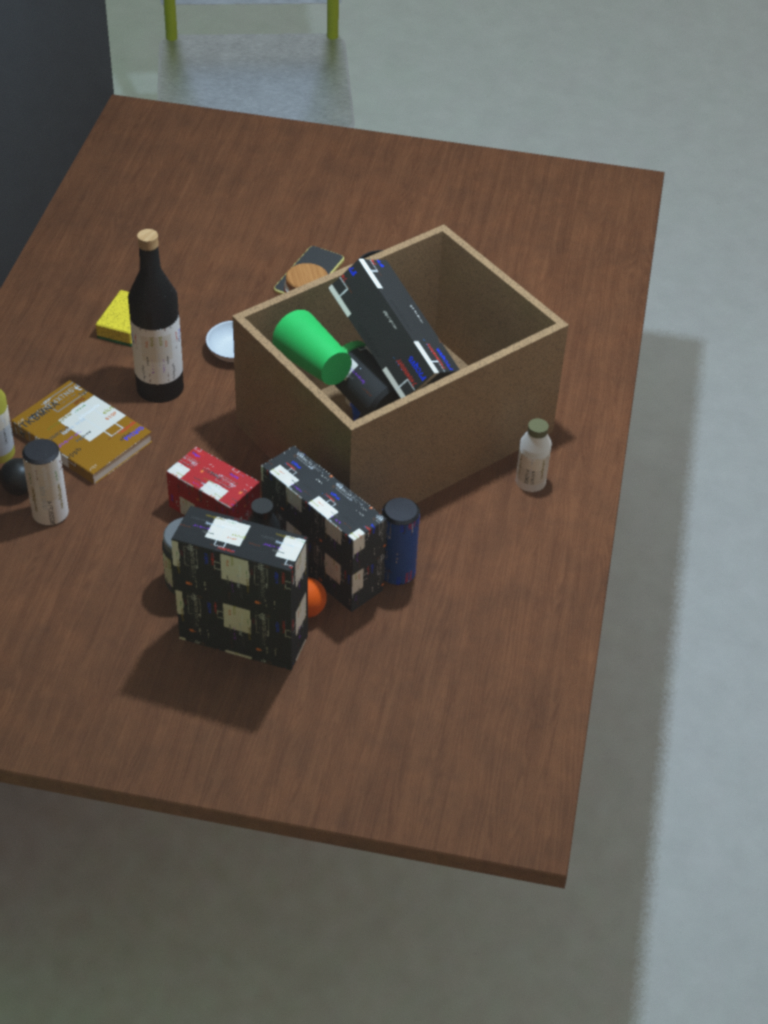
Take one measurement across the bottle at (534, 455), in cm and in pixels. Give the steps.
Actual span ≈ 4.5 cm
Edges: (519, 453), (549, 457)
Apparent span = √((549 - 519)² + (457 - 453)²) = 30 px
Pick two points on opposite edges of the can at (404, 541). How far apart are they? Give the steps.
Actual span ≈ 4.4 cm
Edges: (386, 541), (417, 541)
Apparent span = 417 - 386 = 31 px
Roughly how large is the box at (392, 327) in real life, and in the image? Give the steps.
Actual span ≈ 21.3 cm
Edges: (352, 266), (430, 383)
Apparent span = √((430 - 352)² + (383 - 266)²) = 141 px
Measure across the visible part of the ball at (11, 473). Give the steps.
Actual span ≈ 5.3 cm
Edges: (9, 460), (15, 495)
Apparent span = √((15 - 9)² + (495 - 460)²) = 36 px
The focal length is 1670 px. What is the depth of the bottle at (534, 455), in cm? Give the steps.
Depth = focal length · actual span / apparent span = 1670 · 4.5 / 30 = 250.5 cm
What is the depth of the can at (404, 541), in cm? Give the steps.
Depth = focal length · actual span / apparent span = 1670 · 4.4 / 31 = 237.0 cm
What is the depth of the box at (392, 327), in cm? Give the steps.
Depth = focal length · actual span / apparent span = 1670 · 21.3 / 141 = 252.3 cm
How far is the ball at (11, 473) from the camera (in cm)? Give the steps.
Depth = focal length · actual span / apparent span = 1670 · 5.3 / 36 = 245.9 cm
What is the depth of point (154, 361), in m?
2.59
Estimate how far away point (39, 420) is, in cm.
258.8
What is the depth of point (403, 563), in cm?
237.0
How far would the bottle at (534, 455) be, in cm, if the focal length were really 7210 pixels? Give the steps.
Depth = focal length · actual span / apparent span = 7210 · 4.5 / 30 = 1081.5 cm
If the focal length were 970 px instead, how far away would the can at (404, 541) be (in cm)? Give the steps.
Depth = focal length · actual span / apparent span = 970 · 4.4 / 31 = 137.7 cm
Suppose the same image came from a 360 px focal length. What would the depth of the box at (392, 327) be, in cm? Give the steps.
Depth = focal length · actual span / apparent span = 360 · 21.3 / 141 = 54.4 cm
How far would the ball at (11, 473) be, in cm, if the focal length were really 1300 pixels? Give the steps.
Depth = focal length · actual span / apparent span = 1300 · 5.3 / 36 = 191.4 cm
